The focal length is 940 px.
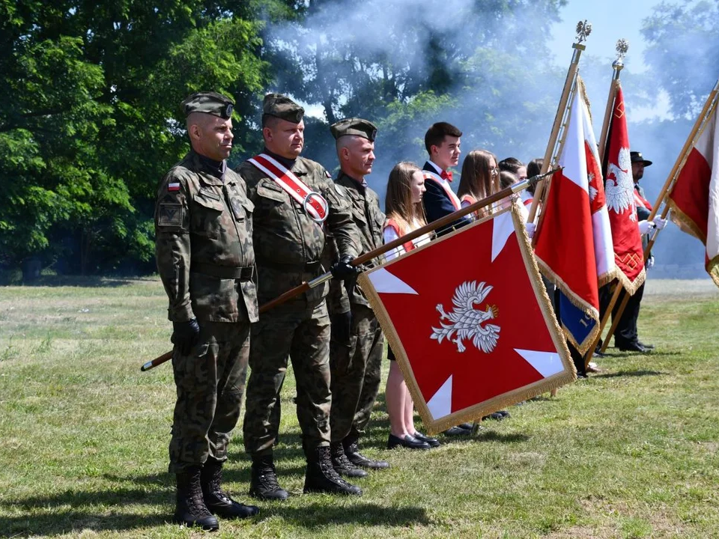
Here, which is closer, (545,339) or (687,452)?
(545,339)

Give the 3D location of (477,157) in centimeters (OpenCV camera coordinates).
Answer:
(90, -85, 717)

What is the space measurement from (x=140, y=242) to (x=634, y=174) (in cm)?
2663

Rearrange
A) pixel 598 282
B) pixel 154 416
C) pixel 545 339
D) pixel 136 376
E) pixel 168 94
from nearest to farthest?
1. pixel 545 339
2. pixel 598 282
3. pixel 154 416
4. pixel 136 376
5. pixel 168 94

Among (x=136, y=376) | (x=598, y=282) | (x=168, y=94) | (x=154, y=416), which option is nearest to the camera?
(x=598, y=282)

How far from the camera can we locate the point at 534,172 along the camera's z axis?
9.01 meters

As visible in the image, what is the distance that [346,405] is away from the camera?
18.8 feet

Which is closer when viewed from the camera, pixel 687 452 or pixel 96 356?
pixel 687 452

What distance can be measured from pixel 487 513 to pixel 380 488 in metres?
0.76

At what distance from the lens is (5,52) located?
27504 mm

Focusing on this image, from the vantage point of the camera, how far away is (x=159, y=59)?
3026 centimetres

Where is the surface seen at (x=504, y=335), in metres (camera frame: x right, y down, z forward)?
(0.76, 0.35, 4.93)

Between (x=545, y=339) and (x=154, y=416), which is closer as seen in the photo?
(x=545, y=339)

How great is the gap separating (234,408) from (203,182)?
1.16m

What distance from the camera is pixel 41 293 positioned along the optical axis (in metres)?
22.1

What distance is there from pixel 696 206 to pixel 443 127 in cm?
356

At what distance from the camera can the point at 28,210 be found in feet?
97.4

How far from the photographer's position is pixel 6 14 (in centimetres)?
2700

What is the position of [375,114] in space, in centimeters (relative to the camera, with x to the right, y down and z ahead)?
(61, -585, 3553)

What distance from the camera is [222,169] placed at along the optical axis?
15.8ft

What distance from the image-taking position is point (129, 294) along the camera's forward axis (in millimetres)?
23342

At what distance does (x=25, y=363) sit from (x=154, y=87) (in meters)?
21.1

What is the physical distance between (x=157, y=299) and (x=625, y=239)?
15.8 metres
